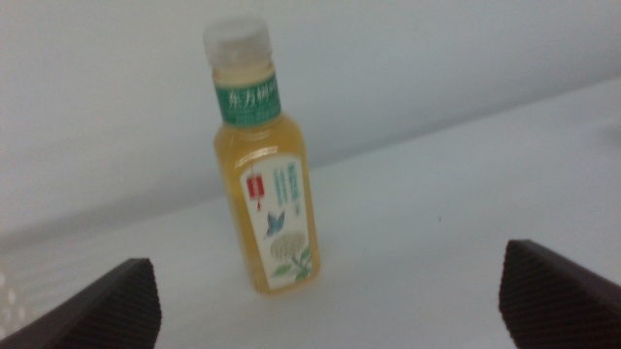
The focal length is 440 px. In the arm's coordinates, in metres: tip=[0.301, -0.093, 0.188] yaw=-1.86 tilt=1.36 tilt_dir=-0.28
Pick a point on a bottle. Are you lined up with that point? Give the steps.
Bottle: pixel (257, 142)
Spot straight below the gripper: below the image
Gap right in the image: about -0.043 m
Gap up in the image: about 0.171 m
Image right, in the arm's axes = (cos(yaw), sin(yaw)) = (cos(-1.86), sin(-1.86)) = (-0.285, -0.958)
Image up, in the arm's axes = (-sin(yaw), cos(yaw)) = (0.958, -0.285)
Move = gap right * image right + gap up * image up = -0.043 * (-0.285, -0.958) + 0.171 * (0.958, -0.285) = (0.176, -0.008) m
Goal = tip + move = (0.301, -0.093) + (0.176, -0.008) = (0.477, -0.101) m
Length of the move = sqrt(0.176^2 + (-0.008)^2) = 0.176 m
Lined up (within 0.02 m)? 0.176 >= 0.02, so no
